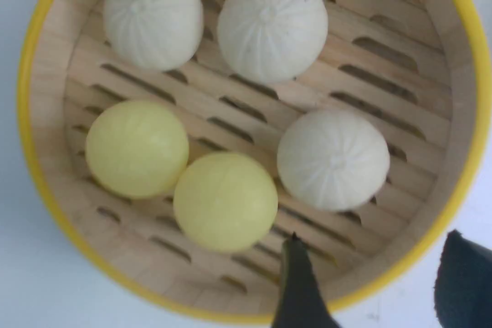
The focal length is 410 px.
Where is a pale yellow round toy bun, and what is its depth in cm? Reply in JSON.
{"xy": [137, 142], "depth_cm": 21.7}
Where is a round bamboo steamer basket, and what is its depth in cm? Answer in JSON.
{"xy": [392, 73], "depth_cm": 21.4}
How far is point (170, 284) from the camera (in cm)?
24.9
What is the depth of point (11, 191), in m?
0.33
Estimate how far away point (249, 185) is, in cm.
21.0
